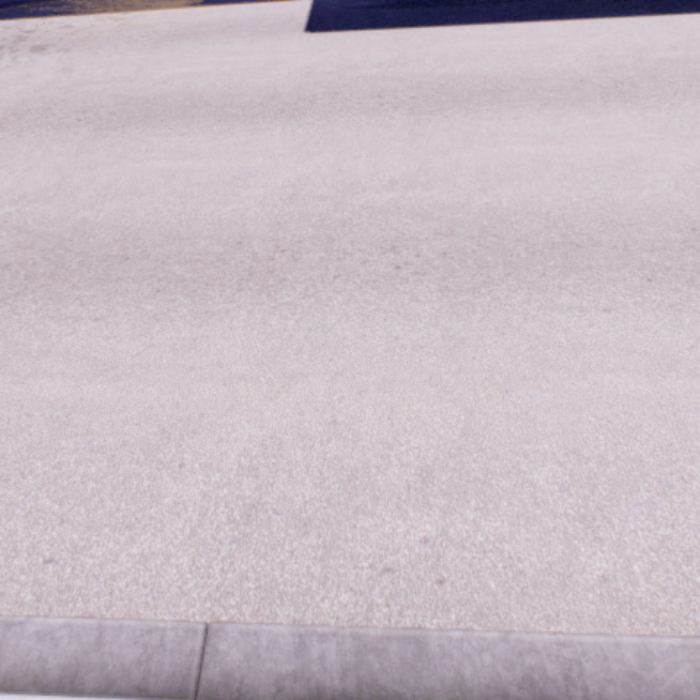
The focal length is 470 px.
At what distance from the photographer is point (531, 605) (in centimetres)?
310

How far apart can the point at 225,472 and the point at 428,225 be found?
3493mm

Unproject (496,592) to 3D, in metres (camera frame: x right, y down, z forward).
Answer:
(0.92, 1.53, 3.15)

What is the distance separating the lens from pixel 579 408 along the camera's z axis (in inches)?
155

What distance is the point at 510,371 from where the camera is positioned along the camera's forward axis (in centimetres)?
415

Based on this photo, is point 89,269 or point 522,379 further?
point 89,269

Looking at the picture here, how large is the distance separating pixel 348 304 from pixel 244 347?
111 cm

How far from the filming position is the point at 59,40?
9.66 metres

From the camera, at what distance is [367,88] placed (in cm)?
759

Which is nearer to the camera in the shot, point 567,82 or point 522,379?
point 522,379

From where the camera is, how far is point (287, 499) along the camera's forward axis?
3.51m

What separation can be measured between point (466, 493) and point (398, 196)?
3.69 metres

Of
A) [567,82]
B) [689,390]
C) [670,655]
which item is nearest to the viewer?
[670,655]

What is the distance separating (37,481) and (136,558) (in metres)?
1.11

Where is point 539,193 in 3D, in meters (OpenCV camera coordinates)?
(2.28, -1.91, 5.68)

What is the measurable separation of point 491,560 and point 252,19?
1146 centimetres

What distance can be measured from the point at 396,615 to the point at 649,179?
5711 mm

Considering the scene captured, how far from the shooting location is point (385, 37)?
8927 mm

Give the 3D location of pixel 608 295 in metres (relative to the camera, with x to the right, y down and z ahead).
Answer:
(2.48, -0.54, 4.65)

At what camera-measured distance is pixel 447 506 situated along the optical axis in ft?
11.4

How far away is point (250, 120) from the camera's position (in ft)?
23.2

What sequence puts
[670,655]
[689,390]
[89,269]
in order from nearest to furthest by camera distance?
[670,655], [689,390], [89,269]
